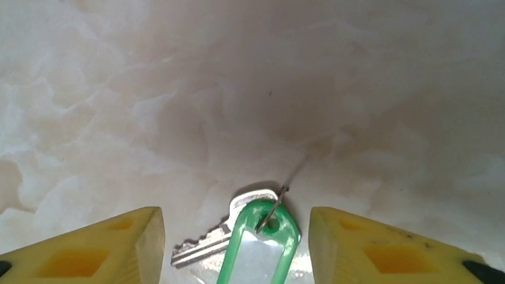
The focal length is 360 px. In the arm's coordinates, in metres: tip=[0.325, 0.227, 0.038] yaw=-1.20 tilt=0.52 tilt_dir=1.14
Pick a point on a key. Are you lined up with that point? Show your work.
Key: pixel (257, 258)
Where the gripper would land: (267, 188)
Error right in the picture ≈ -0.004 m
Error up in the picture ≈ -0.026 m
Picture right, in the arm's axes = (cos(yaw), sin(yaw)) = (cos(-1.20), sin(-1.20)) = (0.362, -0.932)
Picture up, in the arm's axes = (-sin(yaw), cos(yaw)) = (0.932, 0.362)
Move = error right * picture right + error up * picture up = -0.004 * (0.362, -0.932) + (-0.026) * (0.932, 0.362) = (-0.026, -0.006) m
Target = tip + move = (0.325, 0.227) + (-0.026, -0.006) = (0.299, 0.221) m
Length of the move = sqrt((-0.026)^2 + (-0.006)^2) = 0.027 m
Lined up (within 0.02 m)? 0.027 >= 0.02, so no
